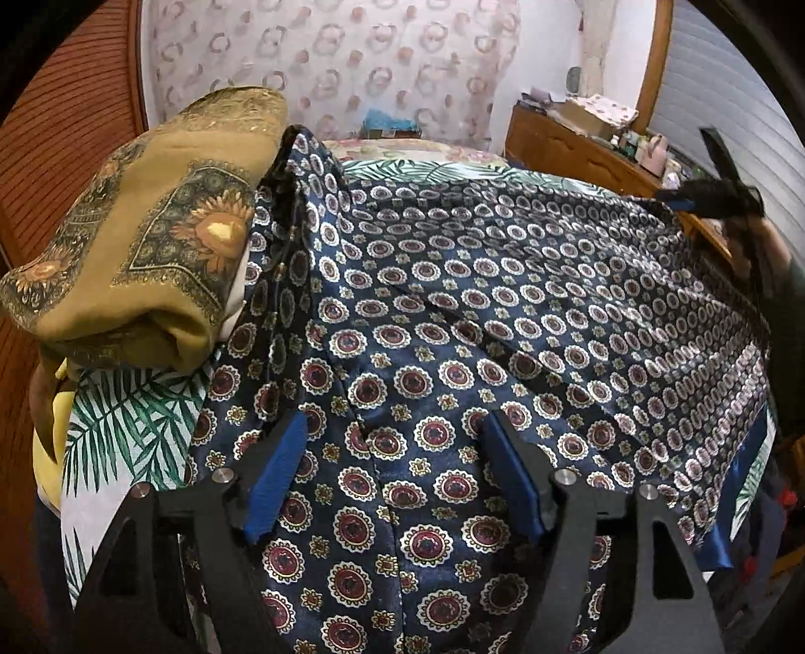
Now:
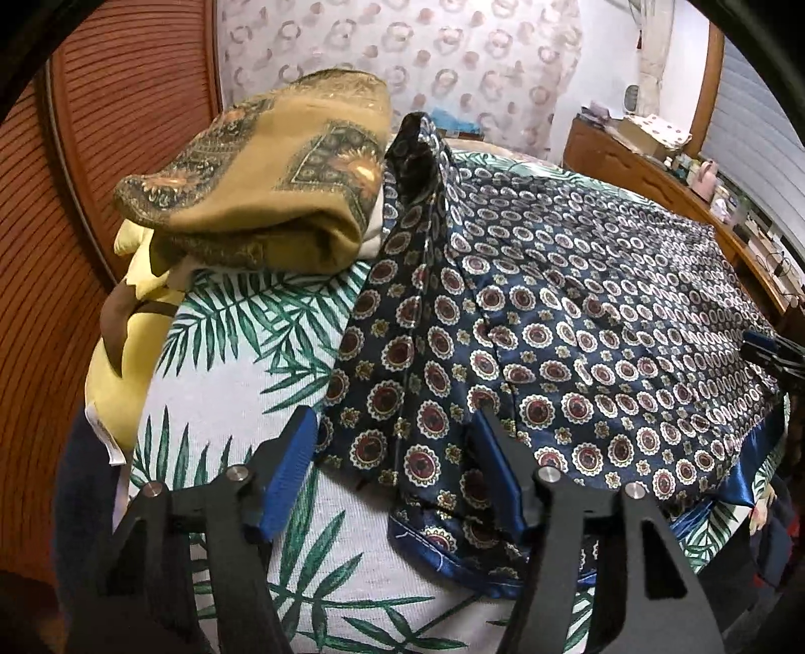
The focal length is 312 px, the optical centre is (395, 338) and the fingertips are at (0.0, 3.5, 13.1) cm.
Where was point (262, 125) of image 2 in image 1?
[126, 181]
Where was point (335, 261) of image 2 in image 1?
[184, 362]
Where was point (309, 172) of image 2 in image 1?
[147, 250]
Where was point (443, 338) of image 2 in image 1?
[305, 458]
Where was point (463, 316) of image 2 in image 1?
[331, 423]
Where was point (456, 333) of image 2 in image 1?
[321, 449]
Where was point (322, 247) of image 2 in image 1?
[171, 344]
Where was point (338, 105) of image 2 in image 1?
[211, 137]
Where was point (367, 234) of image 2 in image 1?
[227, 310]
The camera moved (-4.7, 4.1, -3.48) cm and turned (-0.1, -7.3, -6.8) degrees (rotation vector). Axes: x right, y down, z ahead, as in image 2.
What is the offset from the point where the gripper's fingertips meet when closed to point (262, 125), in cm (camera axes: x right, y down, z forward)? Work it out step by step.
Match in image 1: (126, 181)
Lens distortion: too large to triangulate
Depth: about 18.8 cm
Right of the camera: about -10.6 cm
Down from the camera: about -17.0 cm
From the fingertips = (right, down, depth) - fingertips = (-10.6, -17.0, 18.8) - (0.0, 3.5, 13.1) = (-10.6, -20.5, 5.7) cm
Between the fingers? no
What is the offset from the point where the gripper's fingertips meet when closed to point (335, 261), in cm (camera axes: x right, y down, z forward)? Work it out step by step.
Match in image 1: (184, 362)
Lens distortion: too large to triangulate
Depth: about 16.7 cm
Right of the camera: about -3.3 cm
Down from the camera: about -4.3 cm
From the fingertips = (right, down, depth) - fingertips = (-3.3, -4.3, 16.7) - (0.0, 3.5, 13.1) = (-3.3, -7.8, 3.6) cm
Between the fingers? no
